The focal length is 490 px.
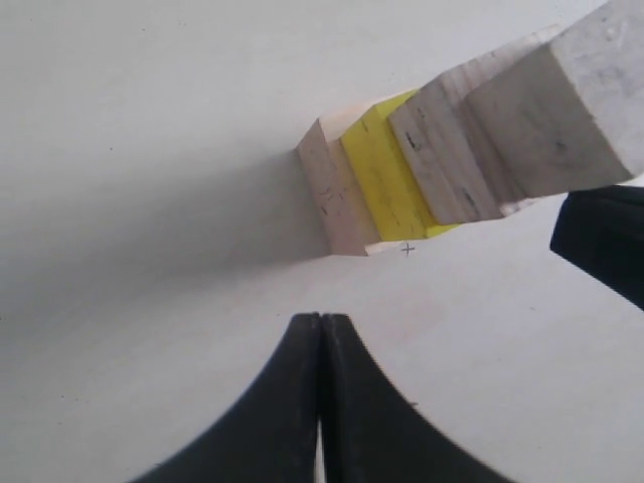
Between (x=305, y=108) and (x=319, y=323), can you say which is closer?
(x=319, y=323)

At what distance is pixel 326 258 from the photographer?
332mm

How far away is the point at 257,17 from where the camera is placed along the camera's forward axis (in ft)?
1.086

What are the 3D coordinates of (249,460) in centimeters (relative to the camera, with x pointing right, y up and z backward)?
(-0.9, -3.0, -6.2)

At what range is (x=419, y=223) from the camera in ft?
0.658

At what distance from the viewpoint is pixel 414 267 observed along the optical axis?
0.345 metres

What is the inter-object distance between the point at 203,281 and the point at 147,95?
0.123m

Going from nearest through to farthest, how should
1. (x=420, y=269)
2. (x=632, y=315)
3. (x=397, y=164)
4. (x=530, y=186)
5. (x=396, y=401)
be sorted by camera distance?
(x=396, y=401)
(x=530, y=186)
(x=397, y=164)
(x=420, y=269)
(x=632, y=315)

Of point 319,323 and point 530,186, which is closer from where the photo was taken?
point 319,323

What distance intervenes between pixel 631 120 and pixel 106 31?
29.7 centimetres

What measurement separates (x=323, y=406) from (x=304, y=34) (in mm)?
287

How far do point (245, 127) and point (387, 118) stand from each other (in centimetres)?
14.9

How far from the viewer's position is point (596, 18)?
0.118 metres

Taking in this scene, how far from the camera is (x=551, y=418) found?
36.1 centimetres

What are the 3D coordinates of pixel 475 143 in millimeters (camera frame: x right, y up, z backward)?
(48, 23, -153)

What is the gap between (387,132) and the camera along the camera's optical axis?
0.657 ft

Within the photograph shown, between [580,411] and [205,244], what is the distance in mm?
296

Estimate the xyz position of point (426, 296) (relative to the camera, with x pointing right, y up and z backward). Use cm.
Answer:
(7.4, -5.4, -34.6)

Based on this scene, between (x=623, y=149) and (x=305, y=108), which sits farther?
(x=305, y=108)

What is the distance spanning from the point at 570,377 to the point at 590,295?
6.3 cm

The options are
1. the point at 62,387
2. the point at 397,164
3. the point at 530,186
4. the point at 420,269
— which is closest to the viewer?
the point at 530,186

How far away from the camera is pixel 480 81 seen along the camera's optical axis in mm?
156

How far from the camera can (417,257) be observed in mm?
346
